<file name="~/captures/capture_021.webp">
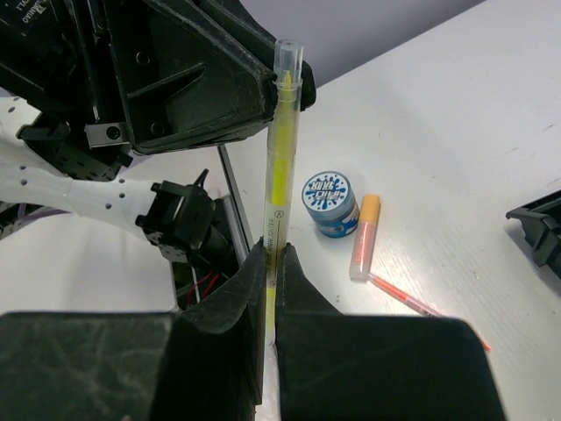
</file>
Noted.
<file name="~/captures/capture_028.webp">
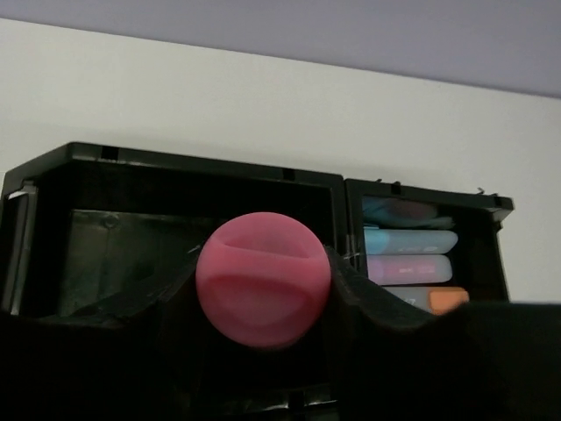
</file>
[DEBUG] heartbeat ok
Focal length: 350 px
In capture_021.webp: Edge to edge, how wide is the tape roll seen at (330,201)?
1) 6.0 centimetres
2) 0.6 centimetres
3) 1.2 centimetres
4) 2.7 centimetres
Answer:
1) 6.0 centimetres
